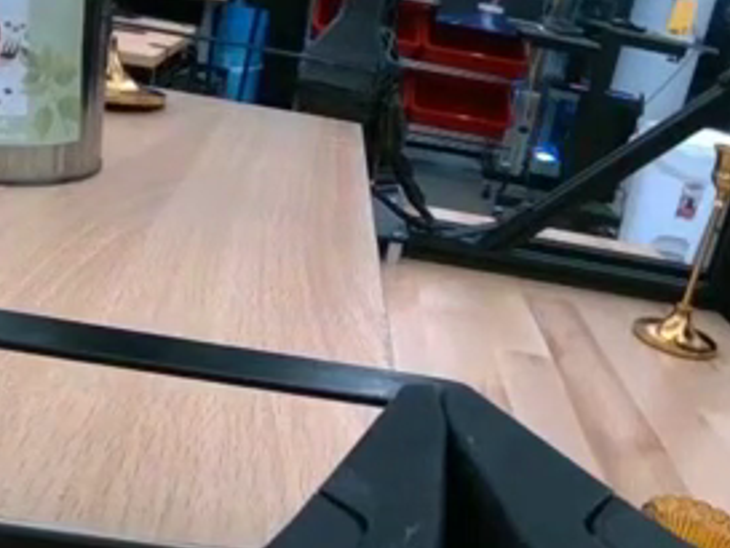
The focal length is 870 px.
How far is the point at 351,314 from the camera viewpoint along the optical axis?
0.790ft

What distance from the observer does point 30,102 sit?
0.294m

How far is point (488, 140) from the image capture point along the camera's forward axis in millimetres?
5059

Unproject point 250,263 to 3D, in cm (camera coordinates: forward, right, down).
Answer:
(26.6, -3.5, -0.3)

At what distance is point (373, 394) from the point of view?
7.71 inches

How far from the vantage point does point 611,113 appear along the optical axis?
184.83 inches

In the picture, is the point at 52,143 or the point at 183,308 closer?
the point at 183,308

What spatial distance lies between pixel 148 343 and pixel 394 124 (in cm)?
57.7

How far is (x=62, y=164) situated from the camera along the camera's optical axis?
0.313 meters

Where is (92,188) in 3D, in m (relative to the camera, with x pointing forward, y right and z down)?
(0.313, -0.099, -0.031)

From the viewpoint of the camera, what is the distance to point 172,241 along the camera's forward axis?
0.900 feet

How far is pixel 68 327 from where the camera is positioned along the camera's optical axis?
0.206m

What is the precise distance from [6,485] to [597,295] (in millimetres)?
691

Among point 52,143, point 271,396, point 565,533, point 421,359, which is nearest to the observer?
point 565,533

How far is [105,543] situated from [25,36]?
20.1 centimetres

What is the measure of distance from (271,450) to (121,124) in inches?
11.30

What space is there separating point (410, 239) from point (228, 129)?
37.9 cm

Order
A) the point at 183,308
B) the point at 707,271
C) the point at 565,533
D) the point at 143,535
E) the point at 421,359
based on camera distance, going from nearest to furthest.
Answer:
the point at 565,533 → the point at 143,535 → the point at 183,308 → the point at 421,359 → the point at 707,271

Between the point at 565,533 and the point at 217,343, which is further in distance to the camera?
the point at 217,343

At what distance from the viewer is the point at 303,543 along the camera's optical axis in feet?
0.218

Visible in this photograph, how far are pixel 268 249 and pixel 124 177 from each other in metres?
0.089

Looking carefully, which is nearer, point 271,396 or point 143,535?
point 143,535

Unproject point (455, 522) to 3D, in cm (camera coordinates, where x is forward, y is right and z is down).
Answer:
(8.8, 0.9, 2.5)
